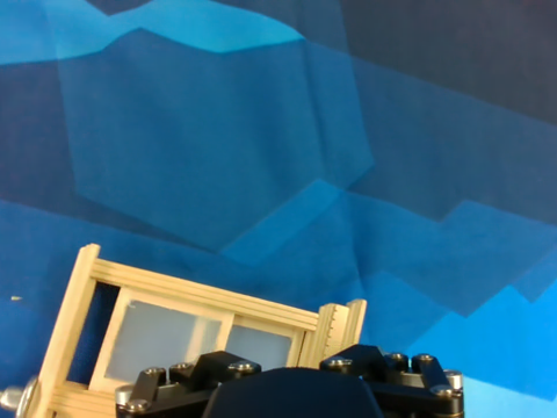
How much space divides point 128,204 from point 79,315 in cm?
6.1

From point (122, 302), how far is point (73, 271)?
29 millimetres

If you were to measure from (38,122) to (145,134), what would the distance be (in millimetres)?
53

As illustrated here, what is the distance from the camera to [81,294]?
10.11 inches

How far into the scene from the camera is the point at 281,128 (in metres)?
0.30

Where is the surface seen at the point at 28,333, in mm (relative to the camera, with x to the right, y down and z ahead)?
(-124, 62, 264)

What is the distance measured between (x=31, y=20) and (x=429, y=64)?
228mm

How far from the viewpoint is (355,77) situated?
0.32 meters

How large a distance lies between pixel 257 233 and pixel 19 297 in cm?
12.4

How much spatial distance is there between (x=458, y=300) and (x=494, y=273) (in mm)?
30

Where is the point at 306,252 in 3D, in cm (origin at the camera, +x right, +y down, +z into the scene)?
(1.6, 2.5, 29.7)

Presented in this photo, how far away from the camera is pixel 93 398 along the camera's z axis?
0.26 meters

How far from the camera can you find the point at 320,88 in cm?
31.0

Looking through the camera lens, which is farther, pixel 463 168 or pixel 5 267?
pixel 463 168

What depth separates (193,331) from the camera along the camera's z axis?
27.7 cm

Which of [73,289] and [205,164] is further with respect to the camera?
[205,164]

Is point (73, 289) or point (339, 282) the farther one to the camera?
point (339, 282)

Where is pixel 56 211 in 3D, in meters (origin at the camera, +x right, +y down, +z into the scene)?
(-0.114, 0.002, 0.274)

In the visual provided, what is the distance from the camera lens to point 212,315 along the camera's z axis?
279 millimetres

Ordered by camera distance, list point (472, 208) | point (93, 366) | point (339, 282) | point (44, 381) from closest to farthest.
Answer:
1. point (44, 381)
2. point (93, 366)
3. point (339, 282)
4. point (472, 208)

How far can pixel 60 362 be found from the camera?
0.25 metres

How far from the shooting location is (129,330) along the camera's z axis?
27.1 centimetres

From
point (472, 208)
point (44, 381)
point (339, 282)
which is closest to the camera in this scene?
point (44, 381)
